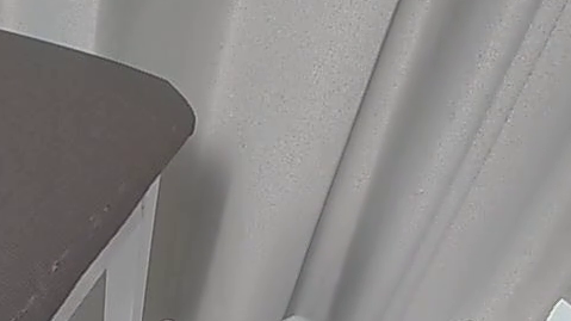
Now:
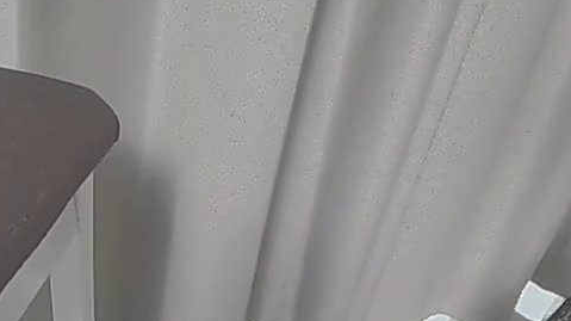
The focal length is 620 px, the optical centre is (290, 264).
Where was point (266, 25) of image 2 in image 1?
[338, 30]
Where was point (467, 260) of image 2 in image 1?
[504, 275]
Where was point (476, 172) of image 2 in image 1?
[523, 190]
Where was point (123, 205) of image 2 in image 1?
[179, 193]
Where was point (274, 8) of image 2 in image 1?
[348, 15]
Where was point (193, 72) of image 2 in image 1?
[261, 68]
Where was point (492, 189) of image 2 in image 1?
[537, 207]
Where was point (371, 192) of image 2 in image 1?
[420, 201]
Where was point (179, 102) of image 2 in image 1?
[243, 95]
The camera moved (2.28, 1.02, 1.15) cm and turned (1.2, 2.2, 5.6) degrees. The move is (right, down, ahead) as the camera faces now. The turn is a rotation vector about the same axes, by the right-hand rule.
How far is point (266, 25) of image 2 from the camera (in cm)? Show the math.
Same point in image 1: (338, 30)
Lens distortion: too large to triangulate
Depth ≈ 49.5 cm
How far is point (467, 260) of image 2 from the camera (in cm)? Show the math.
Same point in image 1: (504, 275)
Lens distortion: too large to triangulate
Depth ≈ 85.1 cm
